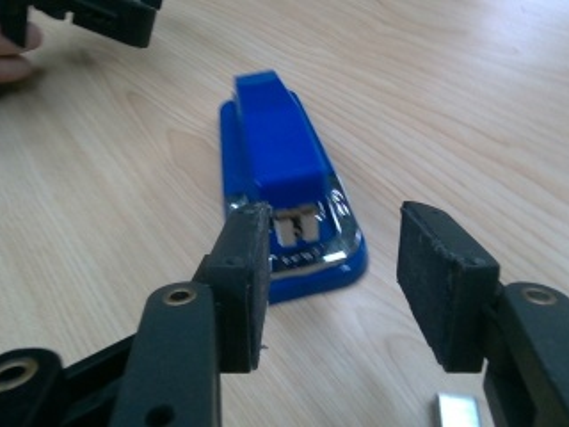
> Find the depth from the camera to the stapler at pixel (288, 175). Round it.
About 5 in
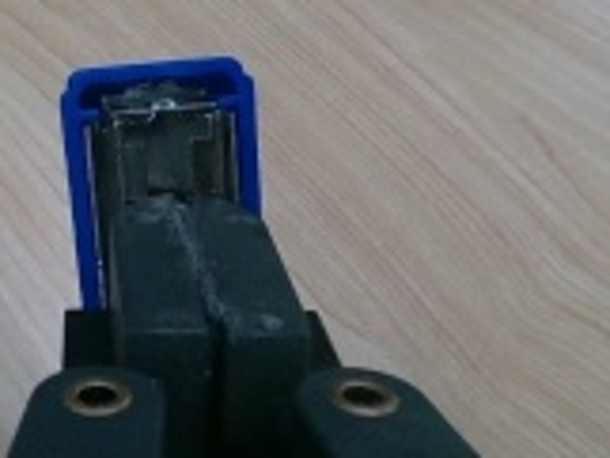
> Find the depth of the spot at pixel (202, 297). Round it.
About 3 in
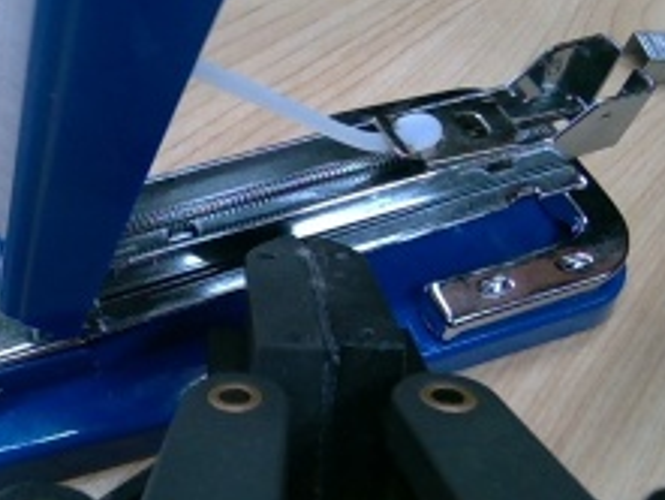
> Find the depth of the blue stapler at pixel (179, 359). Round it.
About 4 in
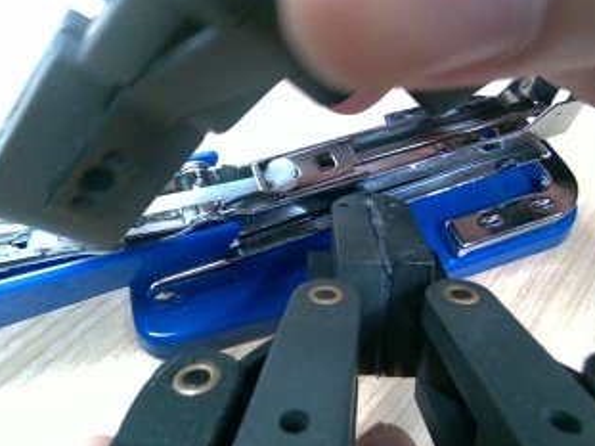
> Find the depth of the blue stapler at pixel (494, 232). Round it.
About 4 in
